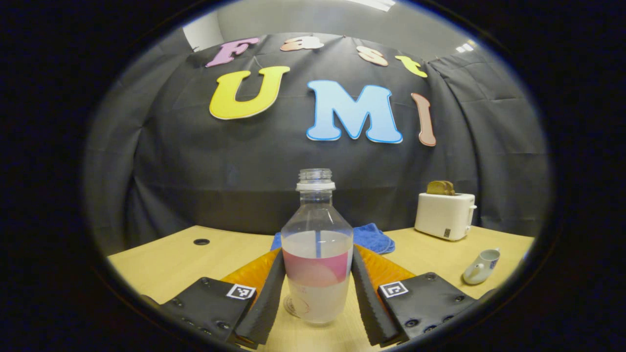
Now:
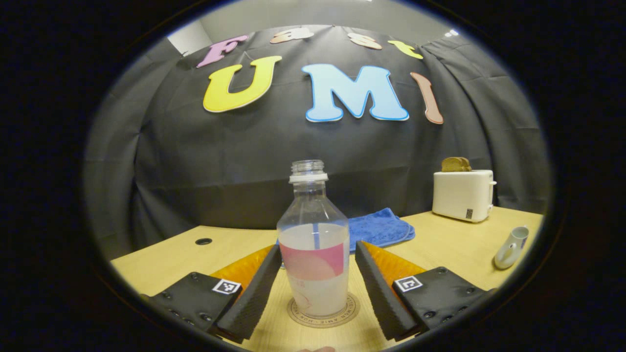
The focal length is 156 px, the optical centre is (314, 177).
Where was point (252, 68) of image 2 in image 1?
[260, 77]
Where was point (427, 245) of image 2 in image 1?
[404, 259]
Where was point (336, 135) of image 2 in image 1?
[332, 153]
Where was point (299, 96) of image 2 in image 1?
[302, 111]
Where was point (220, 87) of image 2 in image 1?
[227, 93]
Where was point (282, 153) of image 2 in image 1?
[282, 166]
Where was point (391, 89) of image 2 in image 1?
[389, 111]
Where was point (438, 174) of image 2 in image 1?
[423, 195]
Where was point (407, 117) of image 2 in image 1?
[400, 140]
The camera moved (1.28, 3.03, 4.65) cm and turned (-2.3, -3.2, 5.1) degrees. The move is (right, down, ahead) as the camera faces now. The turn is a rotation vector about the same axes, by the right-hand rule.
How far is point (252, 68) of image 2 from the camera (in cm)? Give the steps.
In image 1: (260, 77)
Lens distortion: too large to triangulate
Depth by eye ≈ 46.5 cm
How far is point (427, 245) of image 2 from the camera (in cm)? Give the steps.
In image 1: (404, 259)
Lens distortion: too large to triangulate
Depth by eye ≈ 25.8 cm
